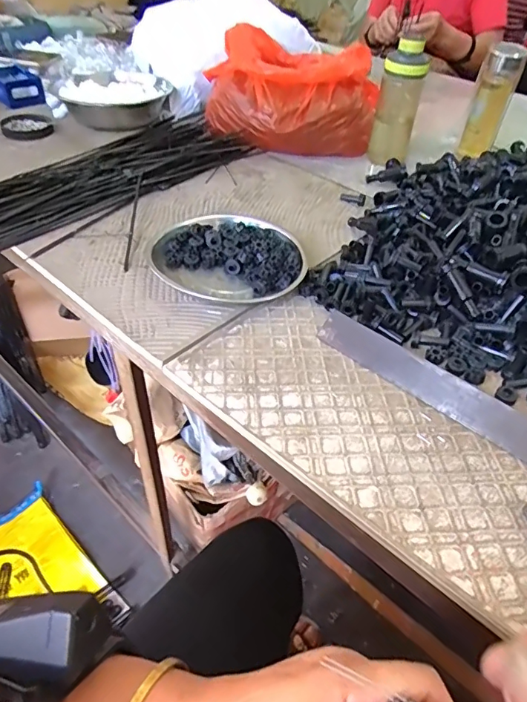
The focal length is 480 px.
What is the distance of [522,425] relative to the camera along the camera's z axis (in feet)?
1.371

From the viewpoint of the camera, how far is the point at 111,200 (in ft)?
2.282

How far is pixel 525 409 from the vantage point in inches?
18.09

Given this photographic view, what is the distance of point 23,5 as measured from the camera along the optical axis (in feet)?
4.290

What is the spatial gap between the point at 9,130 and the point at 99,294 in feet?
1.842

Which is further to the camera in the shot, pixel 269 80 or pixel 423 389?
pixel 269 80

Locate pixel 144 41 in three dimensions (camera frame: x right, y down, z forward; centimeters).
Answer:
(-28.1, -73.1, 112.4)

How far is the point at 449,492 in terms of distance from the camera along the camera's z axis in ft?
1.267

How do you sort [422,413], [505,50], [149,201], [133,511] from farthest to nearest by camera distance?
1. [133,511]
2. [505,50]
3. [149,201]
4. [422,413]

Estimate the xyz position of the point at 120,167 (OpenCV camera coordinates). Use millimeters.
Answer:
(-225, -290, 751)

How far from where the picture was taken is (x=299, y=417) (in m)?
0.434

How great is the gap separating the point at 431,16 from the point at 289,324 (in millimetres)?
1354

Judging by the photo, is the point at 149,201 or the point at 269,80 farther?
the point at 269,80

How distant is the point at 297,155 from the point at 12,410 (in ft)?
3.578

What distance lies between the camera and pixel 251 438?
0.419m

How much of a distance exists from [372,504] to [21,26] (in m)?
1.543

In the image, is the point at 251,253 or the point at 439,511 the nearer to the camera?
the point at 439,511

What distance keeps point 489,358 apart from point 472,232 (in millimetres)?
177

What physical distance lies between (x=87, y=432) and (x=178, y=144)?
833 millimetres

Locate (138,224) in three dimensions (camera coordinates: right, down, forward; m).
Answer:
(-0.172, -0.175, 0.657)

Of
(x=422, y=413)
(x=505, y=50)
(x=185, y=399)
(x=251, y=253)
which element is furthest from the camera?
(x=505, y=50)

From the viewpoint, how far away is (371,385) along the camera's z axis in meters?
0.470

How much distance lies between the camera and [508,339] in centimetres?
50.4
